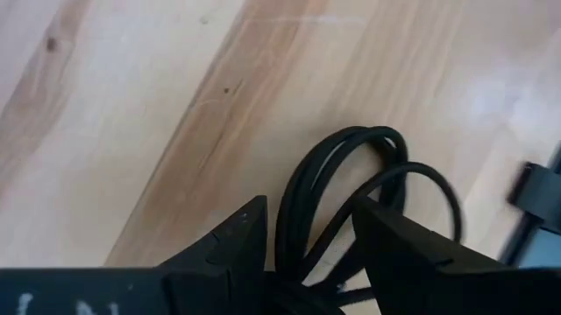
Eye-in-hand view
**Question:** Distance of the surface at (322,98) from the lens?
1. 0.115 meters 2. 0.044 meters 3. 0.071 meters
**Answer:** 1.

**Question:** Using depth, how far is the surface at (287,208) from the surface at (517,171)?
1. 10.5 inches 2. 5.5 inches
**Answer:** 2.

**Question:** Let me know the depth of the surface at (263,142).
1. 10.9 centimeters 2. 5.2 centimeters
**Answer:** 1.

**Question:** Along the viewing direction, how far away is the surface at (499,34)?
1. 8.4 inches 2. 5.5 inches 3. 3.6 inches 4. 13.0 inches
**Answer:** 2.

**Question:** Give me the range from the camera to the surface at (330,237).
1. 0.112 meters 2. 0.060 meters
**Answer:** 1.

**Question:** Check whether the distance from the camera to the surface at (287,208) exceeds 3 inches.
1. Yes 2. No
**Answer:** 1.

